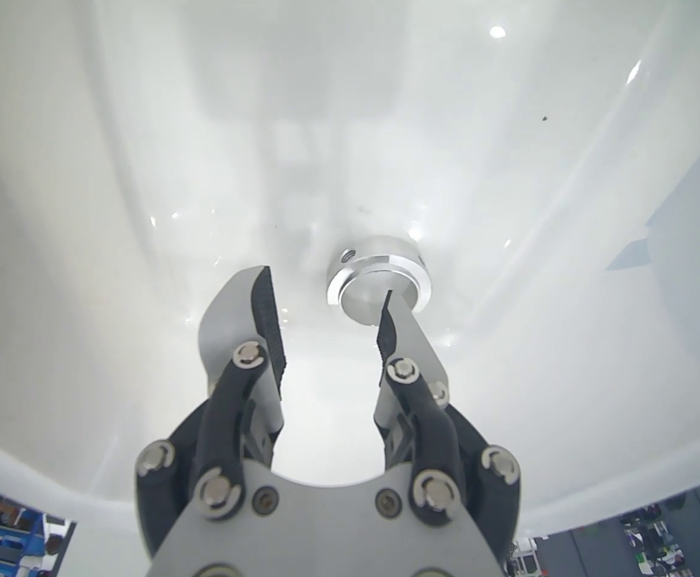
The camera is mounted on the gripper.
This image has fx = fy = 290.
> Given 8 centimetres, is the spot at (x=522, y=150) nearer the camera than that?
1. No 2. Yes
1. No
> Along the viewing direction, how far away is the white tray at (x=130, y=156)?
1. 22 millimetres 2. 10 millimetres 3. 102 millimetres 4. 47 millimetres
3. 102 millimetres
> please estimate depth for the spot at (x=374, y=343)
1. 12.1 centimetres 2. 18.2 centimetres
2. 18.2 centimetres
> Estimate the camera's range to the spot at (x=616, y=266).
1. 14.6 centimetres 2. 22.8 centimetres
1. 14.6 centimetres
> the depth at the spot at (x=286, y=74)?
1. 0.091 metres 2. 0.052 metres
1. 0.091 metres
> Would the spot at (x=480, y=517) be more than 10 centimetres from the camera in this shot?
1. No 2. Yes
1. No
